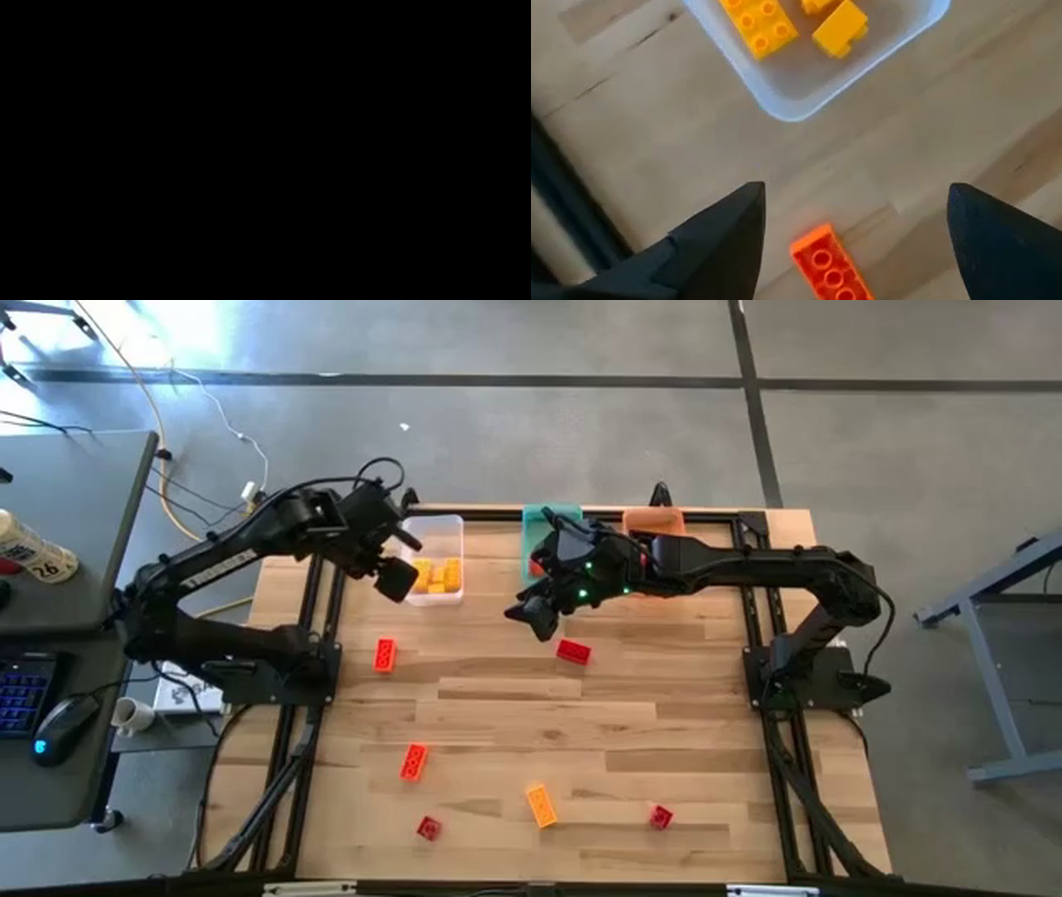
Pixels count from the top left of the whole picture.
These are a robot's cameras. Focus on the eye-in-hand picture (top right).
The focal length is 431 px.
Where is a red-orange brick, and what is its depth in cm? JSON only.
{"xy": [834, 276], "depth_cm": 29.7}
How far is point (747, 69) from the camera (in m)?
0.30
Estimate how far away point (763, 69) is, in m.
0.30
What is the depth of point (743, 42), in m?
0.30
